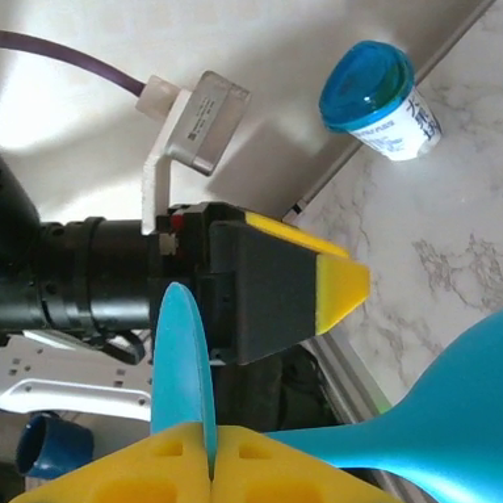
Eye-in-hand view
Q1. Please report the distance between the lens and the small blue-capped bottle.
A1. 490 millimeters

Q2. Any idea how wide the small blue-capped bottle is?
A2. 122 millimeters

